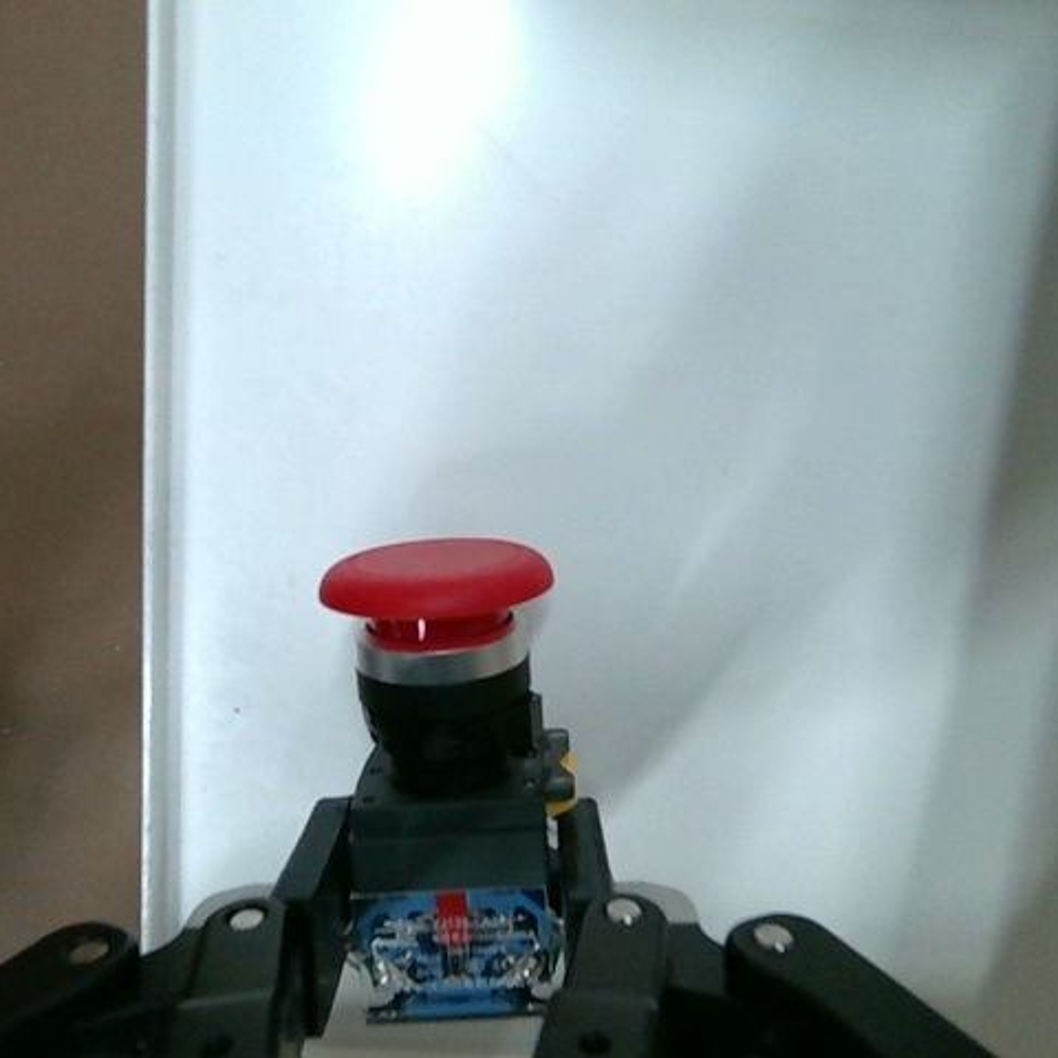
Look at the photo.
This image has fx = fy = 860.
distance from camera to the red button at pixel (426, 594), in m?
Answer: The depth is 0.135 metres.
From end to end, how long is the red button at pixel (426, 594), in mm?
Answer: About 38 millimetres.
